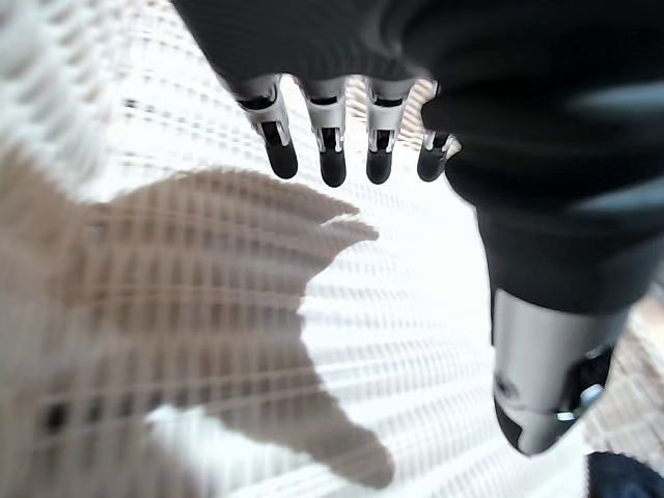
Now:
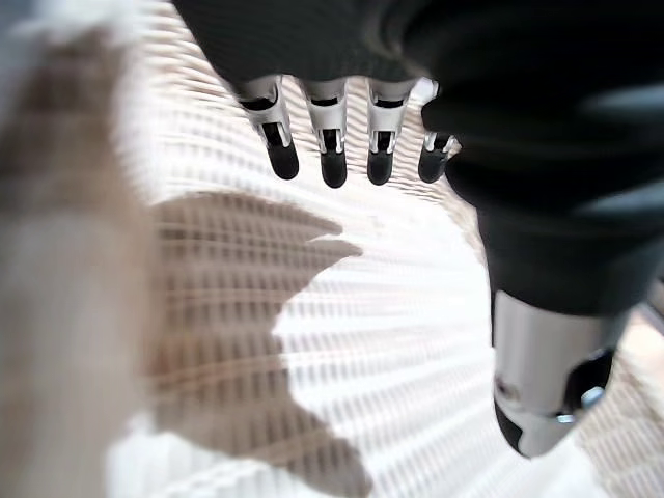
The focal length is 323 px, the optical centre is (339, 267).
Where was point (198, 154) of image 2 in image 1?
[178, 54]
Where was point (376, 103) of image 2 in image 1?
on the gripper
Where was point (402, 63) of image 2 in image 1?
on the gripper
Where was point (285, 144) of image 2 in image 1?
on the gripper
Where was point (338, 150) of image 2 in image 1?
on the gripper
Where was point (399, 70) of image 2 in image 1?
on the gripper
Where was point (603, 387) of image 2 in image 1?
on the gripper
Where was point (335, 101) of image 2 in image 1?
on the gripper
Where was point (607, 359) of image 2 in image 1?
on the gripper
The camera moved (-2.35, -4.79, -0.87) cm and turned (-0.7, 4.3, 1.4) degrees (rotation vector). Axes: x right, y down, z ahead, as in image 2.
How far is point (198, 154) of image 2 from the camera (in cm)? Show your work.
Same point in image 1: (178, 54)
Lens distortion: small
With the camera's turn undone = (178, 54) rotated by (0.7, -4.3, -1.4) degrees = (139, 44)
Parallax in y = 44 - 154 = -110 px
Pixels from centre = 44 - 267 = -223 px
Depth = (focal length * move down - pixels from centre * move ahead) / parallax = (323 * (-4.79) - (-223) * (-0.87)) / (-110) = (-1547.17 - 194.01) / (-110) = -1741.18 / (-110) = 15.8 cm
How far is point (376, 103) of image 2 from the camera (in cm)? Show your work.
Same point in image 1: it moves with the camera, so can't triangulate
Depth by eye ≈ 12.3 cm
